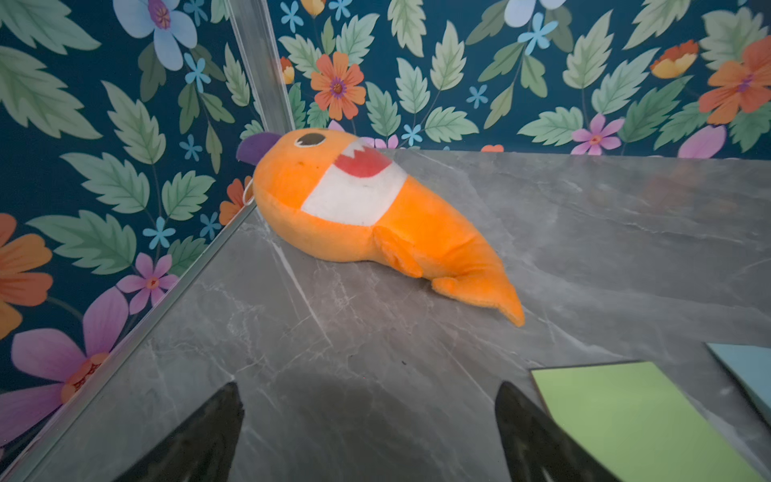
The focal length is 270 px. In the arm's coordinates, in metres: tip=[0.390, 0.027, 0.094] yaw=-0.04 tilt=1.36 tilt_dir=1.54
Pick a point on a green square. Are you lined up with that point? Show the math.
Green square: pixel (626, 418)
Spot straight below the gripper: (382, 464)
Offset right in the image ≈ 0.135 m
Offset up in the image ≈ 0.016 m
Image right, in the arm's axes = (cos(yaw), sin(yaw)) = (cos(-0.04), sin(-0.04)) = (0.999, -0.040)
Image up, in the arm's axes = (-sin(yaw), cos(yaw)) = (0.040, 0.999)
Move = offset right × image right + offset up × image up = 0.135 × (0.999, -0.040) + 0.016 × (0.040, 0.999) = (0.136, 0.011) m
Goal = tip + move = (0.390, 0.027) + (0.136, 0.011) = (0.526, 0.038) m
Length of the move = √(0.136² + 0.011²) = 0.136 m
Lined up (within 0.02 m)? 0.136 ≥ 0.02, so no
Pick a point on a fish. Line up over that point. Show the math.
Fish: pixel (375, 217)
Spot straight below the gripper: (382, 464)
Offset right in the image ≈ 0.000 m
Offset up in the image ≈ 0.123 m
Image right, in the arm's axes = (cos(yaw), sin(yaw)) = (cos(-0.04), sin(-0.04)) = (0.999, -0.040)
Image up, in the arm's axes = (-sin(yaw), cos(yaw)) = (0.040, 0.999)
Move = offset right × image right + offset up × image up = 0.000 × (0.999, -0.040) + 0.123 × (0.040, 0.999) = (0.005, 0.123) m
Goal = tip + move = (0.390, 0.027) + (0.005, 0.123) = (0.395, 0.150) m
Length of the move = √(0.005² + 0.123²) = 0.123 m
Lined up before the move (within 0.02 m)? 0.123 ≥ 0.02, so no
